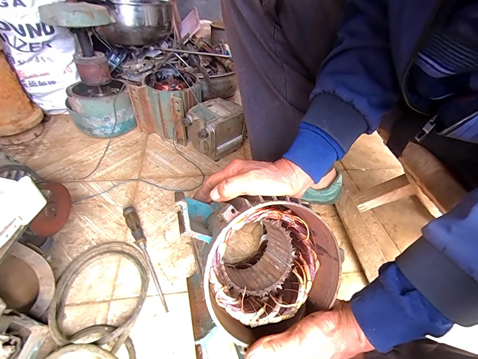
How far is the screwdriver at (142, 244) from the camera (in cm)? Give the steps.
Edge pixels: (127, 206), (166, 311)
Physical span across the line of sight ≈ 22.6 cm
Span in the image = √((166 - 127)² + (311 - 206)²) = 112 px
Focal length ≈ 230 px
Distance = focal length · physical span / span in the image = 230 · 22.6 / 112 = 46.4 cm
